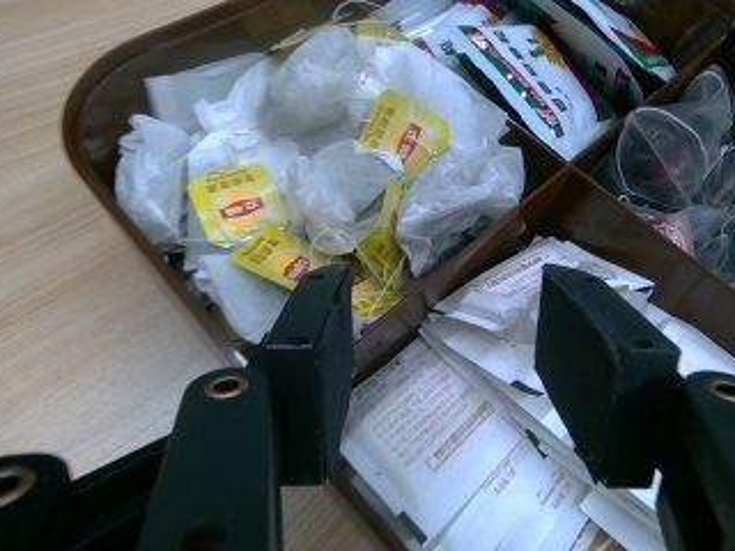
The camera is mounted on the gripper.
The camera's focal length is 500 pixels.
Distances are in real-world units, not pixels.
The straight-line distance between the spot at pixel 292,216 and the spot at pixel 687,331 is 14 centimetres.
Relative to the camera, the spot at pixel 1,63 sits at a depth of 25 centimetres.
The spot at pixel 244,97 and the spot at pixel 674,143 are 16 centimetres apart.
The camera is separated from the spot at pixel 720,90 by 20 centimetres.
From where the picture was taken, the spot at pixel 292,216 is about 16 centimetres away.
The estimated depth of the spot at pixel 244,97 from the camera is 20 centimetres.
